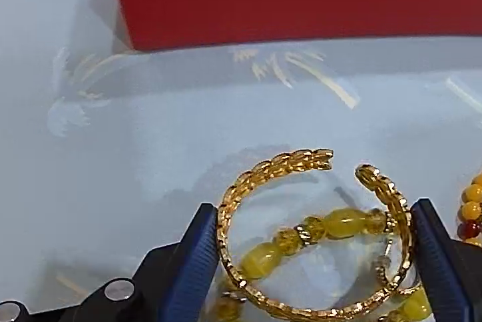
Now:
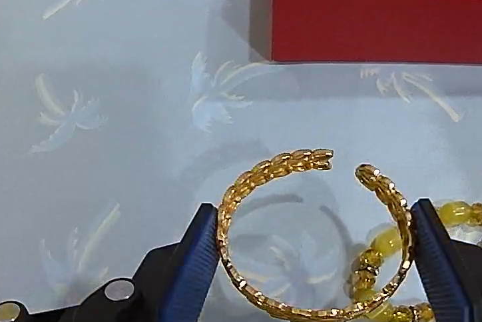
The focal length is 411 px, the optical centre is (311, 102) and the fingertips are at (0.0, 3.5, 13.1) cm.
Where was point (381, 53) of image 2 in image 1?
[267, 32]
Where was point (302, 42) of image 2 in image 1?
[165, 26]
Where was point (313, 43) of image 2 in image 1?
[178, 25]
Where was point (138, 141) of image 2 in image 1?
out of view
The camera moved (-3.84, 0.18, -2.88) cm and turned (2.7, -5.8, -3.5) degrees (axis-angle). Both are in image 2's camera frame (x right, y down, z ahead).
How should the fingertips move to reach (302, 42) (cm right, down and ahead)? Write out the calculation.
In image 1: (165, 26)
Lens distortion: too large to triangulate
Estimated depth ≈ 19.2 cm
Right of the camera = (x - centre x) * depth / focal length = (302 - 311) * 19.2 / 411 = -0.4 cm
Down from the camera = (y - centre y) * depth / focal length = (42 - 102) * 19.2 / 411 = -2.8 cm
From the fingertips = (right, down, depth) - fingertips = (-0.4, -2.8, 19.2) - (0.0, 3.5, 13.1) = (-0.4, -6.3, 6.1) cm
Between the fingers? no
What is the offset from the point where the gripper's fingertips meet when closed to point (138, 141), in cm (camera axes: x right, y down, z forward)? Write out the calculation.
In image 1: out of view, so can't triangulate
Estimated depth ≈ 17.0 cm
Right of the camera ≈ -7.7 cm
Down from the camera ≈ 1.8 cm
From the fingertips = (right, down, depth) - fingertips = (-7.7, 1.8, 17.0) - (0.0, 3.5, 13.1) = (-7.7, -1.7, 3.9) cm
Between the fingers? no
